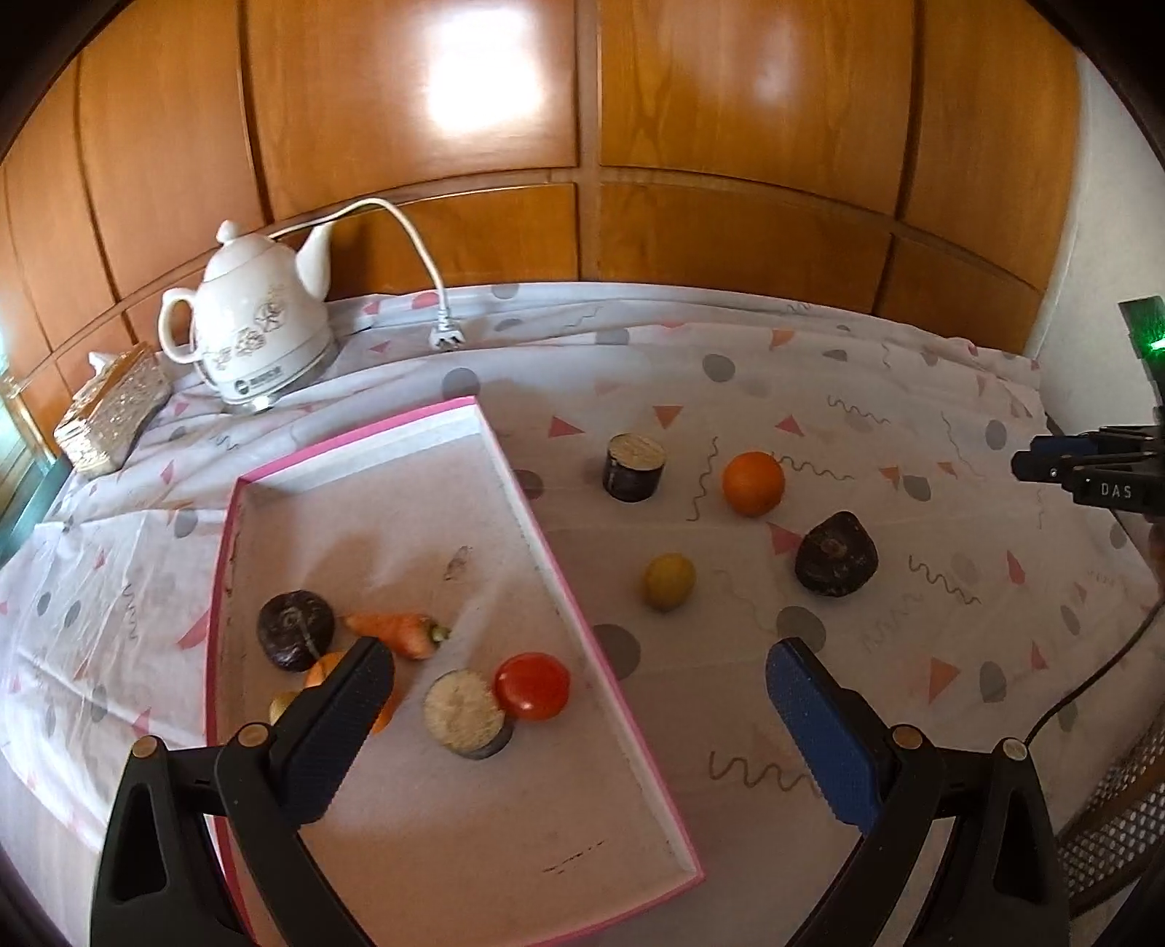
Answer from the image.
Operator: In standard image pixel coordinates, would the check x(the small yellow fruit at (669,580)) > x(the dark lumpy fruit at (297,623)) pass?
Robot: yes
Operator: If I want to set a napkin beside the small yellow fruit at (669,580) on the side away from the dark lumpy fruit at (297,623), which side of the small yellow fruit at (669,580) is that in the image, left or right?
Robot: right
